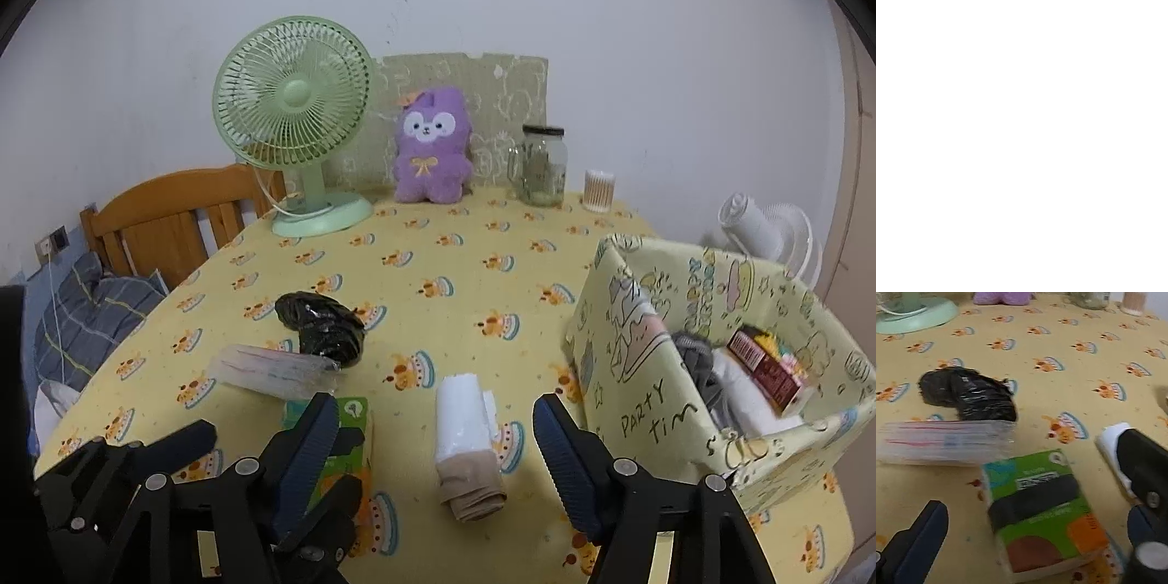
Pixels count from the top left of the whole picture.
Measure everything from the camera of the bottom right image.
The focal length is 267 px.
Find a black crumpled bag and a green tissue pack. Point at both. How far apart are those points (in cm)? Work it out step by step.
Black crumpled bag: at (969, 394), depth ≈ 20.6 cm
Green tissue pack: at (1044, 515), depth ≈ 13.4 cm
Gap across the image ≈ 9.3 cm
Depth gap = 20.6 - 13.4 = 7.2 cm
Straight-line distance = sqrt(gap across the image^2 + depth gap^2) = sqrt(9.3^2 + 7.2^2) = 11.8 cm
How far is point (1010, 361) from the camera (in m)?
0.310
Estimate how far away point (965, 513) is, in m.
0.158
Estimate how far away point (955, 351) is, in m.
0.328
